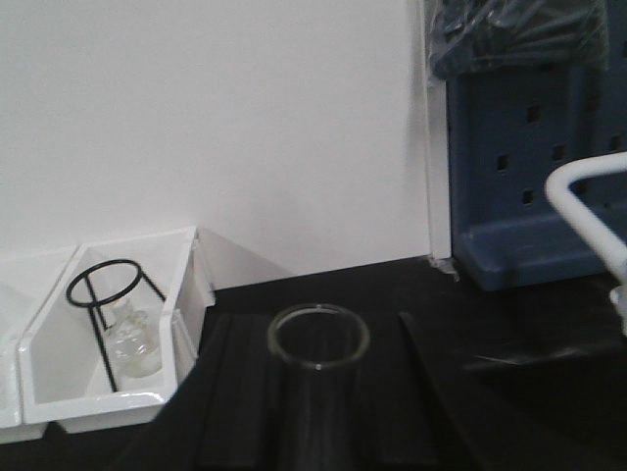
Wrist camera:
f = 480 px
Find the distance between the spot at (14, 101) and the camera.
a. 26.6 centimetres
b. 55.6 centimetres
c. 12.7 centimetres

b

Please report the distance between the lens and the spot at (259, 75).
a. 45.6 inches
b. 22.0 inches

b

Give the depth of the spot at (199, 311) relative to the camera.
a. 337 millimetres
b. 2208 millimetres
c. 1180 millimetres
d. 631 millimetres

d

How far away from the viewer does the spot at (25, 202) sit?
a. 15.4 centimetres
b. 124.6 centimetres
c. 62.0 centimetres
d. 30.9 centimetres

c

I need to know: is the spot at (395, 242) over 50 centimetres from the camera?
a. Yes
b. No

a

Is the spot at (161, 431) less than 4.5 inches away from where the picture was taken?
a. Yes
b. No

a

